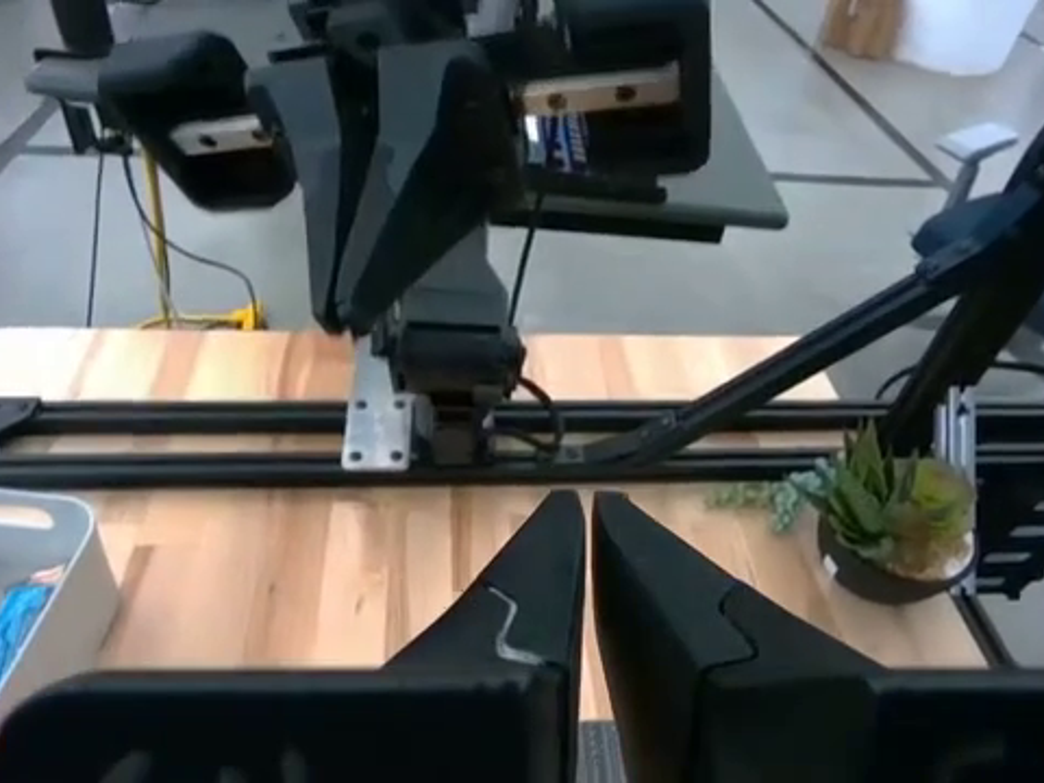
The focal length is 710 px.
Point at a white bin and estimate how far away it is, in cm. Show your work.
Position in the image: (958, 35)
Opposite edges: (899, 38), (1018, 38)
Apparent size = 1018 - 899 = 119 px
True size ~ 54.7 cm
Distance = focal length * true size / apparent size = 710 * 54.7 / 119 = 326.4 cm
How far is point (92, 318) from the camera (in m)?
1.87
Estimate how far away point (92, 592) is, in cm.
41.2
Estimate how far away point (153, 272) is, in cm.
202.9
